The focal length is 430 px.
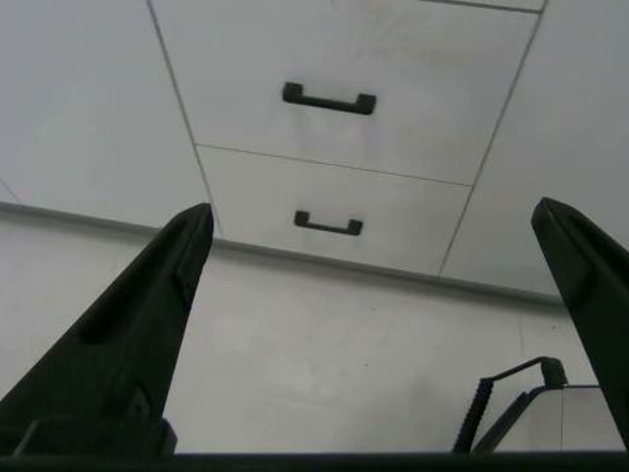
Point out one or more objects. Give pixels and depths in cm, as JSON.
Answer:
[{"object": "drawers", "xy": [347, 53], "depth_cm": 42.0}]

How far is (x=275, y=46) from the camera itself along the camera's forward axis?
1.425 ft

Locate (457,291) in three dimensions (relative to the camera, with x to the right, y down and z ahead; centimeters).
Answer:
(27.4, 10.7, 79.7)

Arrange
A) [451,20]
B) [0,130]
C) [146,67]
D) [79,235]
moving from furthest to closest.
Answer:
[79,235], [0,130], [146,67], [451,20]

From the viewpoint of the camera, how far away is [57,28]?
0.484m

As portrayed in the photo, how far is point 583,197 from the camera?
0.495m

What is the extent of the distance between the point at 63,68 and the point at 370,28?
0.372 m

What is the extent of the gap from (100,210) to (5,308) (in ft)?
0.842

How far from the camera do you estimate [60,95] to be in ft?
1.854

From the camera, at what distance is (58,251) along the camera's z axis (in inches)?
34.73

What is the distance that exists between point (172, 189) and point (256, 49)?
0.984 ft

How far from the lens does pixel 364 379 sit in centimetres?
69.8

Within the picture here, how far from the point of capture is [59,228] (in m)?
0.919

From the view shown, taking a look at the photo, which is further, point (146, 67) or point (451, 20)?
point (146, 67)

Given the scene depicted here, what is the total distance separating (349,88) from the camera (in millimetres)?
452

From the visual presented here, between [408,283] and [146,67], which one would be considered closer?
[146,67]

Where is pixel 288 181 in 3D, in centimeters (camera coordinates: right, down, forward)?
(-3.4, -7.4, 59.1)

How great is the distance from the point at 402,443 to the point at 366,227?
1.098 ft
